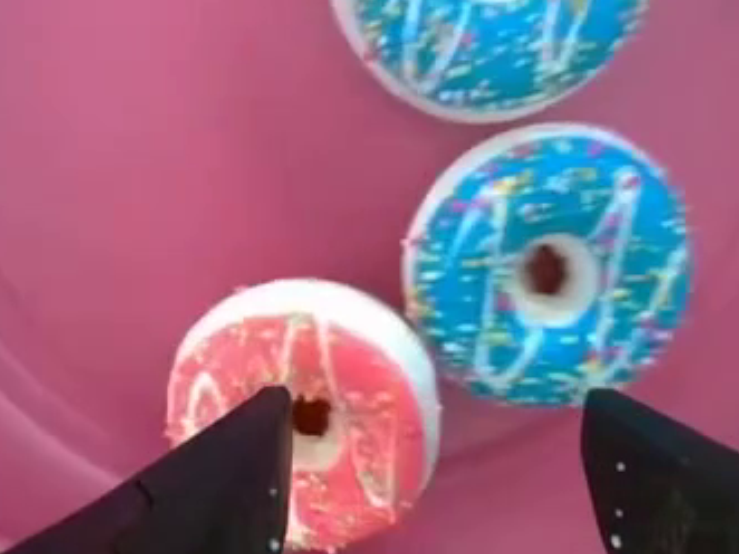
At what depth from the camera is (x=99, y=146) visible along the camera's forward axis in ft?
0.402

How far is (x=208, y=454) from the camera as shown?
0.265ft

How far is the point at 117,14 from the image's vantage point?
0.389 feet

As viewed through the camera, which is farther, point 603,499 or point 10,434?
point 10,434

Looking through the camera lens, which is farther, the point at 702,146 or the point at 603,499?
the point at 702,146

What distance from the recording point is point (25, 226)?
124 millimetres

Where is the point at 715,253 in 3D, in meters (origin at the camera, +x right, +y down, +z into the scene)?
(0.059, -0.004, 0.123)

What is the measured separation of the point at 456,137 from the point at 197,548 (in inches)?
3.23

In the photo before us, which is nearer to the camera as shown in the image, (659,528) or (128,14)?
(659,528)

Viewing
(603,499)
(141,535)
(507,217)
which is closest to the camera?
(141,535)

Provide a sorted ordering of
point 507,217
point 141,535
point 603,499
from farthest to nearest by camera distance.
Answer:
point 507,217
point 603,499
point 141,535

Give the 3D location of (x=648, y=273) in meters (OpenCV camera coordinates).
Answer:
(0.045, 0.000, 0.117)

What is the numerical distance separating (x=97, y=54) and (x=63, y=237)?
0.103 ft

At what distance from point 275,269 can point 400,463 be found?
0.131 ft

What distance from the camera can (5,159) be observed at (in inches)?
4.79

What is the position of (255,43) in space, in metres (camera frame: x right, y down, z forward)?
(-0.019, -0.038, 0.121)

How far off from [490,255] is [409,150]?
2.4 centimetres

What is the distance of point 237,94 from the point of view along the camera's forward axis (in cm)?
12.2

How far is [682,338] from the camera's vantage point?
126mm

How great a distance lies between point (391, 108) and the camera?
124 mm

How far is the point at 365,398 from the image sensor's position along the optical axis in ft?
0.383

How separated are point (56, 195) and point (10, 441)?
44mm

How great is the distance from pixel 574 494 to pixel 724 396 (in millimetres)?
31
